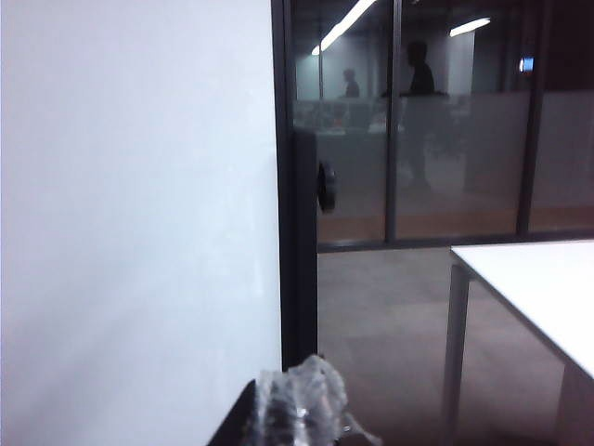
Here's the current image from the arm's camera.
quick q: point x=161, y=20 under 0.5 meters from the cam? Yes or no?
Yes.
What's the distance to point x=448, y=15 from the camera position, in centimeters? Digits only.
303.5
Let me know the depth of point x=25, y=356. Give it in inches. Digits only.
16.3
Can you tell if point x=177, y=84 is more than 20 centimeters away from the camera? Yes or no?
Yes.
